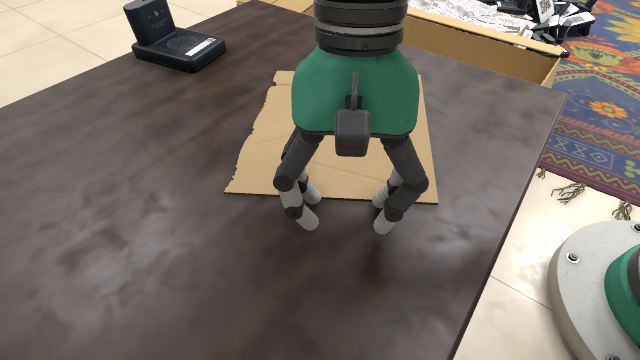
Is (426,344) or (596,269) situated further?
(596,269)

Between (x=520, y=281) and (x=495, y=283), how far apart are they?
6.0 centimetres

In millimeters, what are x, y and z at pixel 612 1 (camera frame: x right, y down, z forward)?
(1680, -1025, 1861)

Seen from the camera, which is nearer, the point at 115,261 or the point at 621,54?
the point at 115,261

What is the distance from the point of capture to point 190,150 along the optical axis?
1.298 ft

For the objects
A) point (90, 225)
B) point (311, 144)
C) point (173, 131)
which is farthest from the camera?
point (173, 131)

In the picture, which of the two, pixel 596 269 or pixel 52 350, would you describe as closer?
pixel 52 350

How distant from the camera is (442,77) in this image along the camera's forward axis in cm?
49.9

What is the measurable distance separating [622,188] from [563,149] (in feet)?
0.615

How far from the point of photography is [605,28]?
163.0 centimetres

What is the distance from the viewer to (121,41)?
1609mm

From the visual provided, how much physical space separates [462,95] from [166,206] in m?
0.415

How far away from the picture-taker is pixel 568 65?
139.6cm

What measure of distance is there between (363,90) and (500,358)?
694mm

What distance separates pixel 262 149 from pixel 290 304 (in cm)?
19.0

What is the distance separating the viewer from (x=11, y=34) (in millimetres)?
1678

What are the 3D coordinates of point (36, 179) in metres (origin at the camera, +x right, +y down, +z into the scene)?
(-0.321, -0.001, 0.367)

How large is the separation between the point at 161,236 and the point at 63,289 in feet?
0.282

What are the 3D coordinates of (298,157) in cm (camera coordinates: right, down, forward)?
(-1.7, -1.7, 24.9)

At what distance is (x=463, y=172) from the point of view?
1.200 feet

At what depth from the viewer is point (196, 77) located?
50.8 centimetres

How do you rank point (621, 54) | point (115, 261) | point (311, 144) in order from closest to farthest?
point (311, 144), point (115, 261), point (621, 54)

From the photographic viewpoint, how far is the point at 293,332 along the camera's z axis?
254mm
